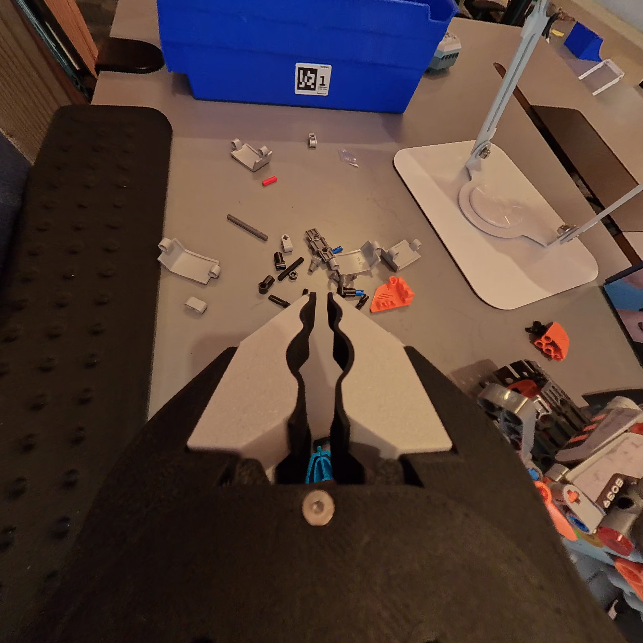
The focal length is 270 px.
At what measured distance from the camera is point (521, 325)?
10.00 inches

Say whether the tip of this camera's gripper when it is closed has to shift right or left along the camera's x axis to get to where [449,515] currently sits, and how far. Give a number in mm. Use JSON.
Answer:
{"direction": "right", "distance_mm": 23}

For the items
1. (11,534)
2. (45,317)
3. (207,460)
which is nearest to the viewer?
(207,460)

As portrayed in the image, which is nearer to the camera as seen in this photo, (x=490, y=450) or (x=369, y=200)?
(x=490, y=450)

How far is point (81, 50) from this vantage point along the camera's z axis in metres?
0.489

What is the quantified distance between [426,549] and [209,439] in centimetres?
5.0

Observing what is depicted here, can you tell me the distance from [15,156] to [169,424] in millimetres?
288

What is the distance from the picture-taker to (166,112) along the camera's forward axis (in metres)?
0.298

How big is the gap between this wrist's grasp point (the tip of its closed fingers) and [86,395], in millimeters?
152

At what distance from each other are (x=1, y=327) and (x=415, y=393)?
24.5cm

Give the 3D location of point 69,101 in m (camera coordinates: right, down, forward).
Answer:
(-0.452, -0.393, 0.483)

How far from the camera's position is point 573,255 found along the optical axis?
0.975ft

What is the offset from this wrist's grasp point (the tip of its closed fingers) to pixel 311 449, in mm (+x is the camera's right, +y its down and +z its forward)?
(-8, 103, 33)

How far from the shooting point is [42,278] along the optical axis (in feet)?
0.604

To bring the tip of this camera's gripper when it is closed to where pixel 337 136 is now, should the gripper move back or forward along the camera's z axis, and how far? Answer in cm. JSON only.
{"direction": "forward", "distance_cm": 17.3}

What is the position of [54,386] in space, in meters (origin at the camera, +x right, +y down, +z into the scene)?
(-0.158, 0.038, 0.160)

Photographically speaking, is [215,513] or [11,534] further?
[11,534]

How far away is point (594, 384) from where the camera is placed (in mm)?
240

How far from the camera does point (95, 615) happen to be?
0.124 feet

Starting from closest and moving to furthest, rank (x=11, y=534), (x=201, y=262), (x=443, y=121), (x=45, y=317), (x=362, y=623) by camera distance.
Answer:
(x=362, y=623) → (x=11, y=534) → (x=45, y=317) → (x=201, y=262) → (x=443, y=121)

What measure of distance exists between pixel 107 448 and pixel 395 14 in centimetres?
43.4

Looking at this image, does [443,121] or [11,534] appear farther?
[443,121]

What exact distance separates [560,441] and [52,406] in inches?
10.81

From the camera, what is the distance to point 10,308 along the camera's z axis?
17.4 centimetres

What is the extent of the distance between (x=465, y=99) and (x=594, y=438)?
0.489m

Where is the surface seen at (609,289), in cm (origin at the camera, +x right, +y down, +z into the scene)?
(29.9, -3.4, 28.0)

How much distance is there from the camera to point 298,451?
181 millimetres
